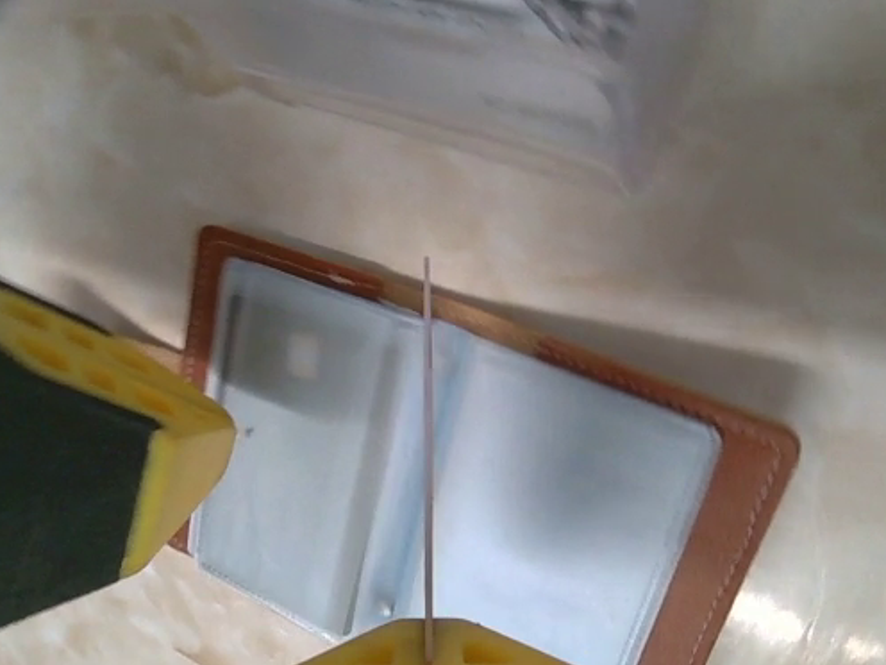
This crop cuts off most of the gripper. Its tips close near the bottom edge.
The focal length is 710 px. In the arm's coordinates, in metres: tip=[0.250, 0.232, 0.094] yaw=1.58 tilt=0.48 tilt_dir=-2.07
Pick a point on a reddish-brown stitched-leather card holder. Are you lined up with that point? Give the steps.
Reddish-brown stitched-leather card holder: pixel (758, 453)
Where the gripper would land: (561, 483)
Gap right in the image ≈ 0.038 m
Gap up in the image ≈ 0.012 m
Image right, in the arm's axes = (cos(yaw), sin(yaw)) = (cos(1.58), sin(1.58)) = (-0.009, 1.000)
Image up, in the arm's axes = (-sin(yaw), cos(yaw)) = (-1.000, -0.009)
Move = gap right * image right + gap up * image up = 0.038 * (-0.009, 1.000) + 0.012 * (-1.000, -0.009) = (-0.012, 0.038) m
Goal = tip + move = (0.250, 0.232) + (-0.012, 0.038) = (0.238, 0.270) m
Length of the move = sqrt((-0.012)^2 + 0.038^2) = 0.040 m
Lined up (within 0.02 m)? 0.040 >= 0.02, so no
